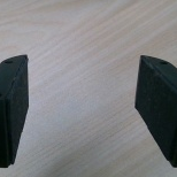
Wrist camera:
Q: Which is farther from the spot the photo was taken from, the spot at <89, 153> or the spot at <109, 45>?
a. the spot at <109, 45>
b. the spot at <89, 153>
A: a. the spot at <109, 45>
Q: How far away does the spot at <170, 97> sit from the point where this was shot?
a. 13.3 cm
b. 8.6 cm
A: b. 8.6 cm
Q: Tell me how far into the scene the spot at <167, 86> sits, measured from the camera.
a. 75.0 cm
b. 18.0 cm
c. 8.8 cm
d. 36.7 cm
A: c. 8.8 cm
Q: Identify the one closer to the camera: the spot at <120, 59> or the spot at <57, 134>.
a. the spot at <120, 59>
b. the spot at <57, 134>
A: b. the spot at <57, 134>
